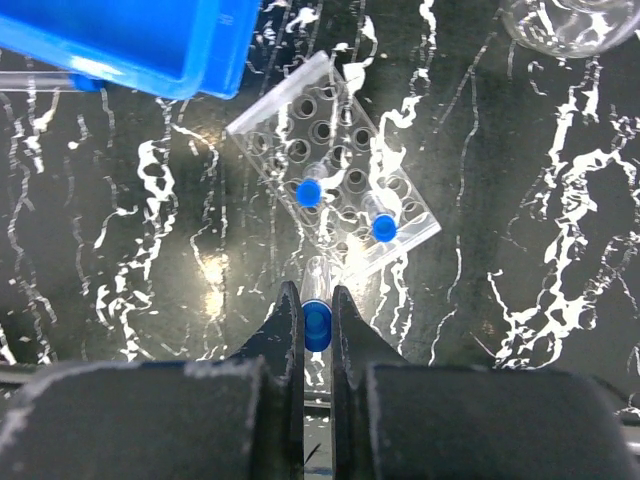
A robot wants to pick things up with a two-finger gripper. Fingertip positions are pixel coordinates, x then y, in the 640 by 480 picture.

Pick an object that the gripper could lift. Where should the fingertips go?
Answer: [[364, 239], [397, 262]]

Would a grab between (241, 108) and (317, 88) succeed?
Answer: No

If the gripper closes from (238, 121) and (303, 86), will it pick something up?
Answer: No

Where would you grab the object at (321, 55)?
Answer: [[266, 79], [291, 115]]

